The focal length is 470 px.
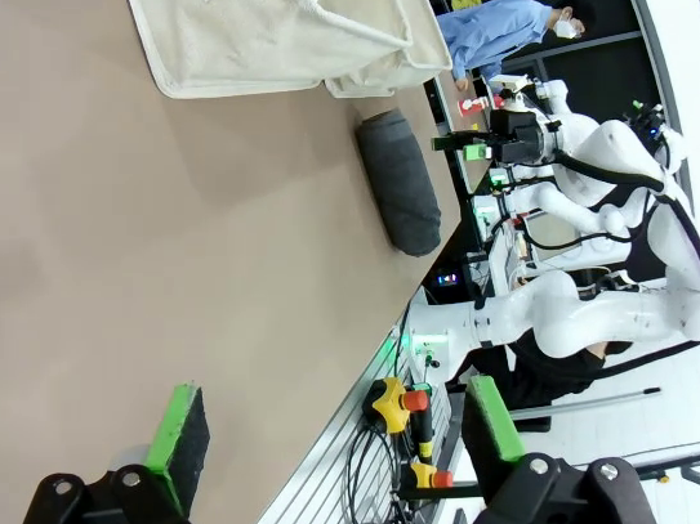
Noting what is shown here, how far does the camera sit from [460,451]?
4.028ft

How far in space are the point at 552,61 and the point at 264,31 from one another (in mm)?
4421

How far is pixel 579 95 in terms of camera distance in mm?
3808

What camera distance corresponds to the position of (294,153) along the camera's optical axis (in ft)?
1.576

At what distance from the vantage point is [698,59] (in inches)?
116.15

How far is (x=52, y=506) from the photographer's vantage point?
0.078 metres

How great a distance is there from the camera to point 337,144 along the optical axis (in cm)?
57.7

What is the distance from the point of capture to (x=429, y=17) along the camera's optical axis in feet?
2.455

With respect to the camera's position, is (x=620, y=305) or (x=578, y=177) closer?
(x=578, y=177)

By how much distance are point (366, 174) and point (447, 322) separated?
20.21 inches

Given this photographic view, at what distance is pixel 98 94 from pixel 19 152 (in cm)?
7.7

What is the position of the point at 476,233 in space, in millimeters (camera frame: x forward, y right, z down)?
(2080, 577, -129)

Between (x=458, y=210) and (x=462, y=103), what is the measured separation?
1014mm

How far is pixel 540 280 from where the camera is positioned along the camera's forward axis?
97.3cm

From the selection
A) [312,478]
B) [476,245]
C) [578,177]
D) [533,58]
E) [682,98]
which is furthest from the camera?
[533,58]

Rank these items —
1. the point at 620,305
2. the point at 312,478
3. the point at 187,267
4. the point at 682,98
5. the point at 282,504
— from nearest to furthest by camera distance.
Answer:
the point at 187,267
the point at 282,504
the point at 312,478
the point at 620,305
the point at 682,98

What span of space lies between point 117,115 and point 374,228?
405 millimetres

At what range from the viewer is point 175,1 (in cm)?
28.7

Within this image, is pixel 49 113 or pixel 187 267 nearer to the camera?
pixel 49 113

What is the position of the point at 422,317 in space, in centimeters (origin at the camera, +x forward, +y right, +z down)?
(108.3, 17.0, 13.0)

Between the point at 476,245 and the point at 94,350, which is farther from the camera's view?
the point at 476,245

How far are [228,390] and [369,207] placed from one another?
14.21 inches

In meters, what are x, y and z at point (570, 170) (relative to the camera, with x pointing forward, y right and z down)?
(0.727, 0.377, -0.155)
